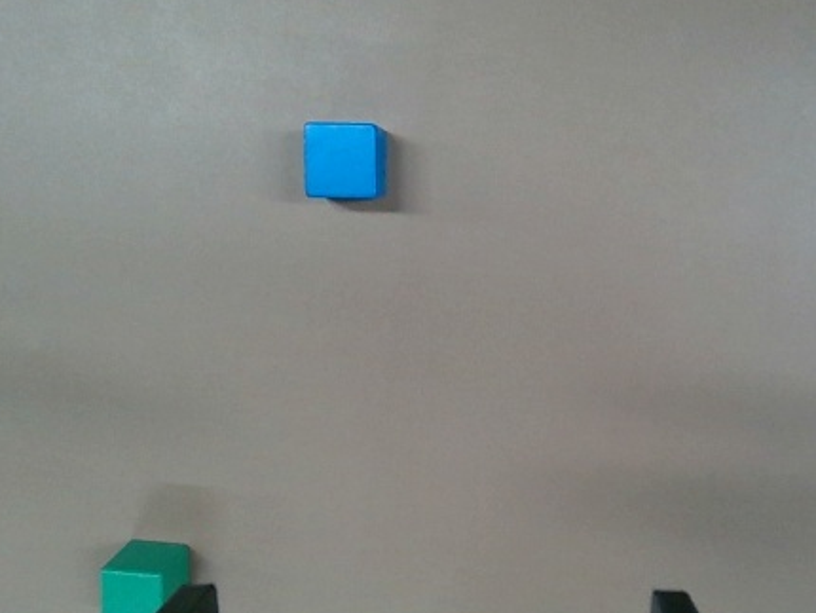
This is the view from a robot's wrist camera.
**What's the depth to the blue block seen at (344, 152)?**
It's about 496 mm away.

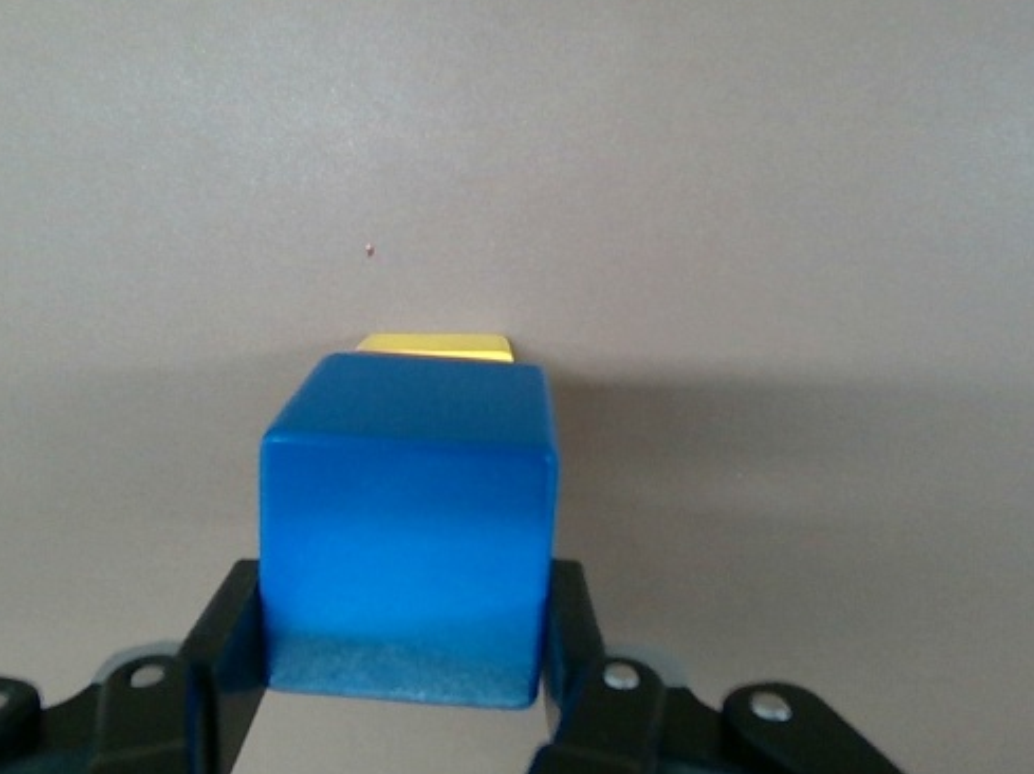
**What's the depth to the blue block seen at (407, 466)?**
It's about 136 mm away.

